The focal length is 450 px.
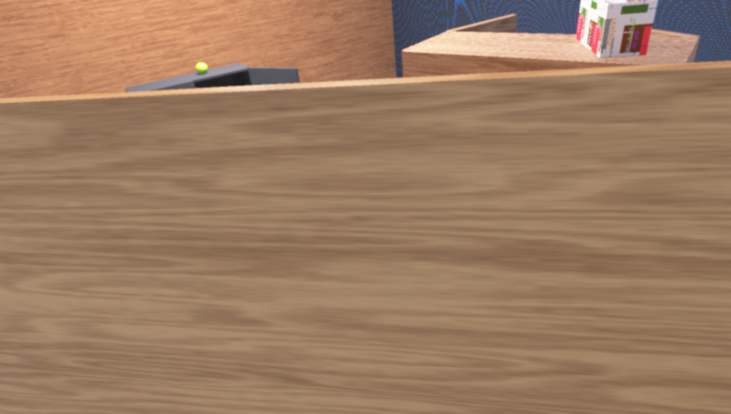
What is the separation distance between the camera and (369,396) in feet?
2.381

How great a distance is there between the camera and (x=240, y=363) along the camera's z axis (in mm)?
739

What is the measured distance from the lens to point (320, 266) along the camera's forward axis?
0.600 m

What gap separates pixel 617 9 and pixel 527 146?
34.4cm

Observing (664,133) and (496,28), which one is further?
(496,28)

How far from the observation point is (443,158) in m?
0.489

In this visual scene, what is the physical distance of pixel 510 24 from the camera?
1081 mm

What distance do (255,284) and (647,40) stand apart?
0.672 meters

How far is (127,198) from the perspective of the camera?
1.958ft

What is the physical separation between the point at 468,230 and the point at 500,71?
14.18 inches

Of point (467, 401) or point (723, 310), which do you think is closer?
point (723, 310)

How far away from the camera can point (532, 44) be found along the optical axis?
2.632 feet

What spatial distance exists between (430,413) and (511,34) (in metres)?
0.715

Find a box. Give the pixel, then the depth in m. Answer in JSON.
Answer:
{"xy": [616, 27], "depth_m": 0.658}

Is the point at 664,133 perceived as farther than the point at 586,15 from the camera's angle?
No

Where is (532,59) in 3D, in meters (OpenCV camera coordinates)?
(0.267, -0.236, 0.720)

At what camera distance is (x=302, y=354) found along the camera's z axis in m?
0.701

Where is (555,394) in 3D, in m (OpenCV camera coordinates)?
(0.275, 0.271, 0.650)
